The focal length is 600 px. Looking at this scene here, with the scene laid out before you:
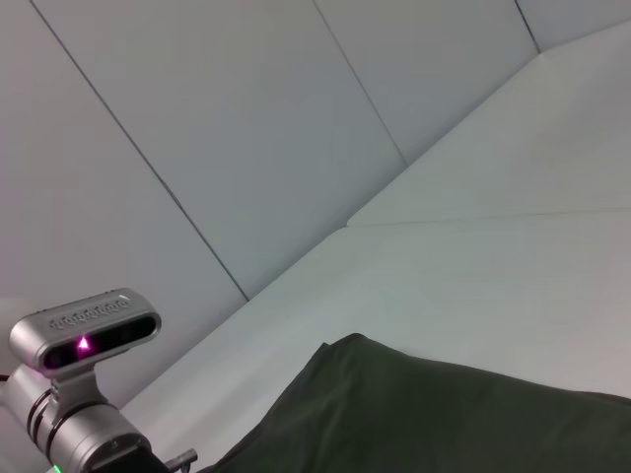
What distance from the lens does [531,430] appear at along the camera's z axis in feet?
1.187

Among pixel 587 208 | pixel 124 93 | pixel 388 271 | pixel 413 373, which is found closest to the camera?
pixel 413 373

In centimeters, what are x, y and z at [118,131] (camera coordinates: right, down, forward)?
(-29.1, -15.5, 86.4)

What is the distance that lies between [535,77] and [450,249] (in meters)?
0.567

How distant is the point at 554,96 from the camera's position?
36.83 inches

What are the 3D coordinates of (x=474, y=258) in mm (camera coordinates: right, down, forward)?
(162, 20, 631)

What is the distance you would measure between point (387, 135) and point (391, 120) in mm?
28

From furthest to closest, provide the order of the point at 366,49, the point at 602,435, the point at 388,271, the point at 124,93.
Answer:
the point at 366,49 → the point at 124,93 → the point at 388,271 → the point at 602,435

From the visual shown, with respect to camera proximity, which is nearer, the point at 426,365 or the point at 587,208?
the point at 426,365

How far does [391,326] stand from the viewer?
1.992 ft

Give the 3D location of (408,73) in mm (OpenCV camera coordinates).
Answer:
(159, -301, 1087)

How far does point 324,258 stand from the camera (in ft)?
3.013

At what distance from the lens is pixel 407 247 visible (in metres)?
0.760

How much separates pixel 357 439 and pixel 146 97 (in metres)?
0.626

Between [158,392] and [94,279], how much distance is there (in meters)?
0.186

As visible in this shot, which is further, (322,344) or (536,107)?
(536,107)

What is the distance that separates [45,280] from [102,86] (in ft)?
0.927

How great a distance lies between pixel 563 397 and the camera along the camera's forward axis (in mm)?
374

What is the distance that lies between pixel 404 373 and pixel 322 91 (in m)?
0.644

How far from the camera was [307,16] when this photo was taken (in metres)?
0.989

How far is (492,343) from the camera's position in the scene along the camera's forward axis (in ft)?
1.592

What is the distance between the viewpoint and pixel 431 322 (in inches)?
22.38

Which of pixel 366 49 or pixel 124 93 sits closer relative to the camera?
pixel 124 93
